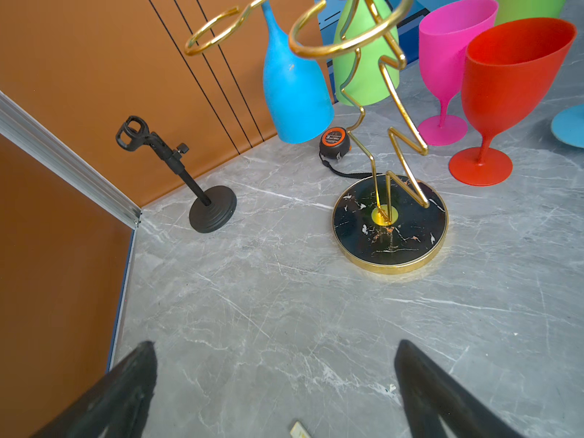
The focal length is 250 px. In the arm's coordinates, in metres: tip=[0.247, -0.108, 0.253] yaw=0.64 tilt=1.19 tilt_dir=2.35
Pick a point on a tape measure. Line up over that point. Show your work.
Tape measure: pixel (334, 142)
Where the gripper would land: (350, 406)
Offset right in the image ≈ 0.049 m (measured parallel to the ground, though from here the point appears left of the landing spot)
Offset up in the image ≈ 0.374 m
Image right, in the arm's axes = (cos(yaw), sin(yaw)) = (cos(0.64), sin(0.64)) = (0.802, 0.597)
Image up, in the arm's axes = (-sin(yaw), cos(yaw)) = (-0.597, 0.802)
Move = offset right · image right + offset up · image up = 0.049 · (0.802, 0.597) + 0.374 · (-0.597, 0.802) = (-0.184, 0.329) m
Goal = tip + move = (0.247, -0.108) + (-0.184, 0.329) = (0.063, 0.221) m
Distance to move = √((-0.184)² + 0.329²) = 0.377 m
Already lined up (within 0.02 m)? 0.377 ≥ 0.02, so no
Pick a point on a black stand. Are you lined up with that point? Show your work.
Black stand: pixel (213, 207)
Where the gripper would land: (350, 406)
Offset right in the image ≈ -0.217 m
Offset up in the image ≈ 0.320 m
Image right, in the arm's axes = (cos(yaw), sin(yaw)) = (cos(0.64), sin(0.64)) = (0.802, 0.597)
Image up, in the arm's axes = (-sin(yaw), cos(yaw)) = (-0.597, 0.802)
Move = offset right · image right + offset up · image up = -0.217 · (0.802, 0.597) + 0.320 · (-0.597, 0.802) = (-0.365, 0.127) m
Goal = tip + move = (0.247, -0.108) + (-0.365, 0.127) = (-0.118, 0.019) m
Distance to move = √((-0.365)² + 0.127²) = 0.386 m
Lined up (within 0.02 m)? 0.386 ≥ 0.02, so no
